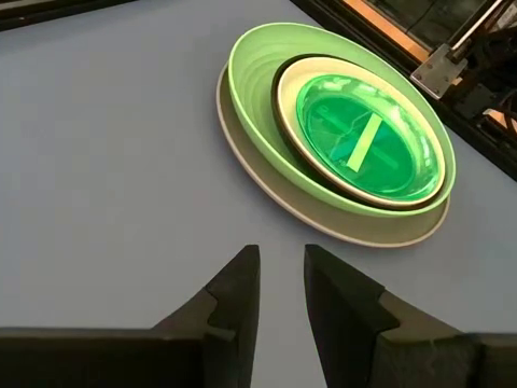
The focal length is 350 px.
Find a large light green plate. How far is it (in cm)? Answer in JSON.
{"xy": [279, 41], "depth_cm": 37.5}
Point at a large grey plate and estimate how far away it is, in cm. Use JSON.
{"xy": [379, 232], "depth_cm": 30.0}
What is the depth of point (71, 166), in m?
0.253
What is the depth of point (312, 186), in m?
0.275
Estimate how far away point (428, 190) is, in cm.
32.4
